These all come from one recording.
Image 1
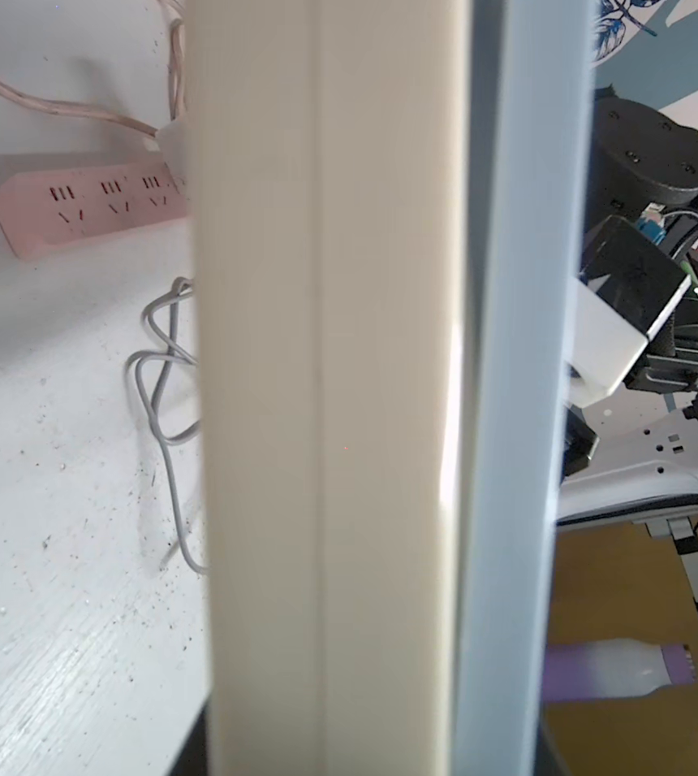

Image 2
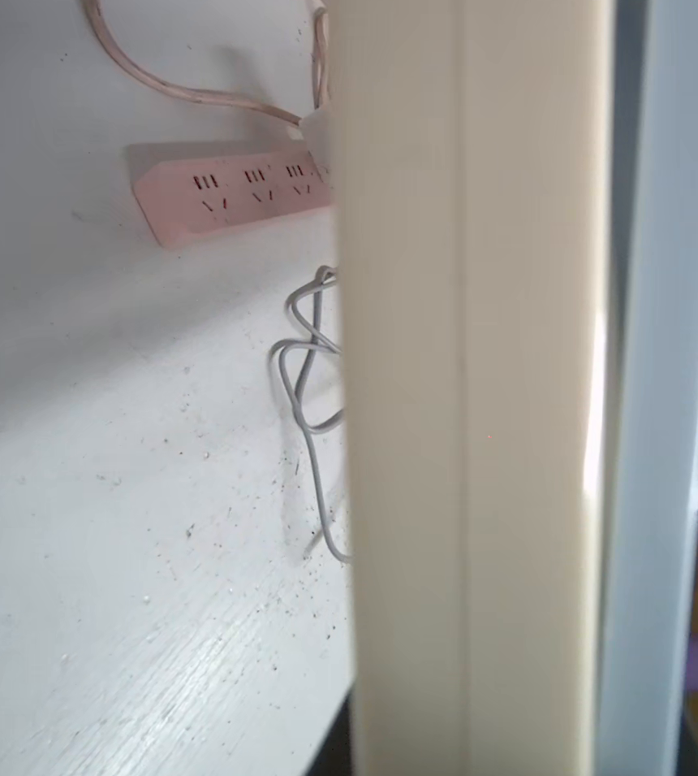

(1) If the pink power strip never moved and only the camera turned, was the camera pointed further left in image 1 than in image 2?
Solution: no
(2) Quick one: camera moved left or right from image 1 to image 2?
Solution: left
